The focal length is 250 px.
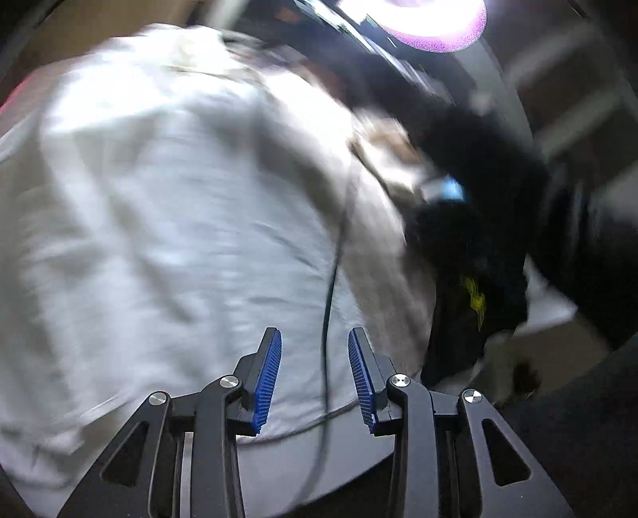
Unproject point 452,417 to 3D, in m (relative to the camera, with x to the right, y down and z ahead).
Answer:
(0.046, 0.052, 0.063)

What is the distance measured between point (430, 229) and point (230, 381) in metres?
0.26

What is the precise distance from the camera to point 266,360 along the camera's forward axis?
9.6 cm

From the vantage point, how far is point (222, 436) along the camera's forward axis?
53mm

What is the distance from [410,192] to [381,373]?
0.914ft

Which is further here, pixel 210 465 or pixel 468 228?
pixel 468 228

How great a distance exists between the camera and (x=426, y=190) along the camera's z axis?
11.76 inches

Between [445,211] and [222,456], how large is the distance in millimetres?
296

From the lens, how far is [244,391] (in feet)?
0.25

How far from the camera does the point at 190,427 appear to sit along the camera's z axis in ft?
0.21

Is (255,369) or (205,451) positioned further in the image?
(255,369)

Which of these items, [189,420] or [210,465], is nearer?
[210,465]

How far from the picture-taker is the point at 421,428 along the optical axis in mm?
56

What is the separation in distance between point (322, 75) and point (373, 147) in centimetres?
14.3

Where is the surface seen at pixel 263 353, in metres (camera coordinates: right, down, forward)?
(-0.023, 0.036, 0.098)

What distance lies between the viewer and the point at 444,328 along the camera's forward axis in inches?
10.07

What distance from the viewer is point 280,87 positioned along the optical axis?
0.33 m
